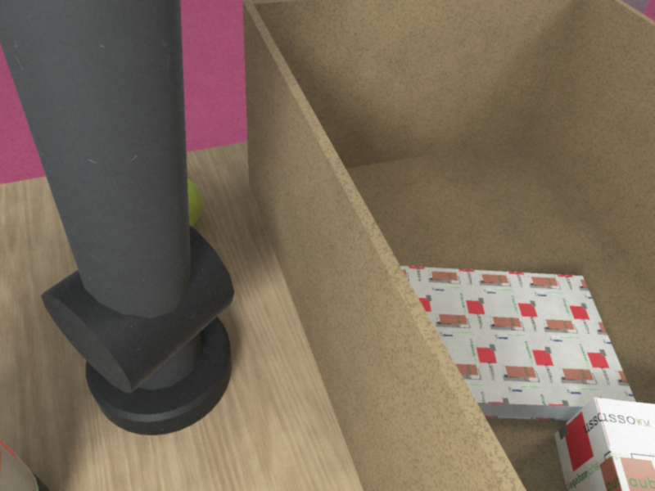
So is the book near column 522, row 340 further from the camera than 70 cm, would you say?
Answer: No
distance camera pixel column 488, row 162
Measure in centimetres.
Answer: Estimated at 69.9 cm.
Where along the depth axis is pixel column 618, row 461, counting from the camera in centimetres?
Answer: Estimated at 36.0 cm.
